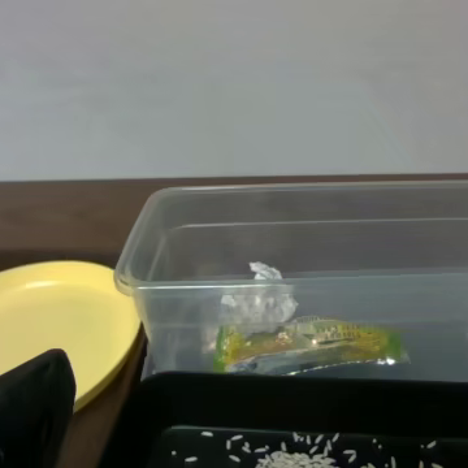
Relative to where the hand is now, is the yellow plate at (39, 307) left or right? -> Left.
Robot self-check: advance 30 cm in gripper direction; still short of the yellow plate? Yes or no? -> No.
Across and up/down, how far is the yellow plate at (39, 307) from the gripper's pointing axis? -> Left: 20.5 cm and down: 14.1 cm.
